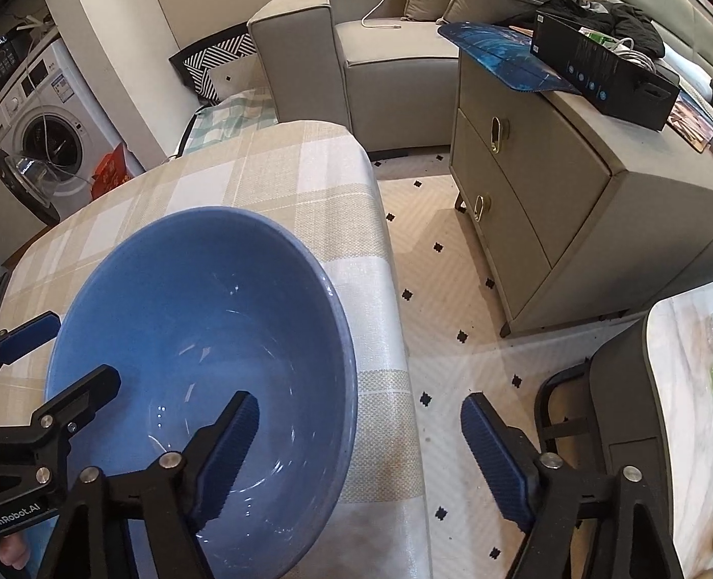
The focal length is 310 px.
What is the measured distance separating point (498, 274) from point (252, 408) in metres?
0.526

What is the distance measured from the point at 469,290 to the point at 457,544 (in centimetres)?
53.8

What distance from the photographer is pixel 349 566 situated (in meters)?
0.117

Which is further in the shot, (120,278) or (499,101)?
(499,101)

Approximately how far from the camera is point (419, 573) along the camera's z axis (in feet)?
0.365

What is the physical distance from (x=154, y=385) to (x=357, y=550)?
0.151 m

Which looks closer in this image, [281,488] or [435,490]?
[281,488]

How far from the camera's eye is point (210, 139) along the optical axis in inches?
41.00

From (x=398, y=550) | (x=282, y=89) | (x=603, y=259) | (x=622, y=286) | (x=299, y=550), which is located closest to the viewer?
(x=299, y=550)

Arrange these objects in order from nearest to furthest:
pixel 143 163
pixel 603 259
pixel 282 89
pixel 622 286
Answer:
pixel 603 259 → pixel 622 286 → pixel 282 89 → pixel 143 163

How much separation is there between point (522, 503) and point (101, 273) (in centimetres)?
20.3

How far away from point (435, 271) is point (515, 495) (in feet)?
2.169

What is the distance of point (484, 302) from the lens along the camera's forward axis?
64.9 centimetres

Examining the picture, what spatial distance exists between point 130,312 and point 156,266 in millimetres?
32

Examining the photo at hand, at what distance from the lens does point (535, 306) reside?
1.372 ft

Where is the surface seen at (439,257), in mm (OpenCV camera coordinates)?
(194, -77, 717)

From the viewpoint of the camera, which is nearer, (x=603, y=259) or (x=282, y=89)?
(x=603, y=259)

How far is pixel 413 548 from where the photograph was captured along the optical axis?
0.391 ft

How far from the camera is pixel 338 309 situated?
0.096 meters

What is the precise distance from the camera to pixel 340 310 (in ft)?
0.317

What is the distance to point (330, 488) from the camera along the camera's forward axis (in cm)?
7.0

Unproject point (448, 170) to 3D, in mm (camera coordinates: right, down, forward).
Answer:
(271, -359, 858)

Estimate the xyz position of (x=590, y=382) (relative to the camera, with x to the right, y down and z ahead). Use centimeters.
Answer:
(33.4, 12.4, 33.9)
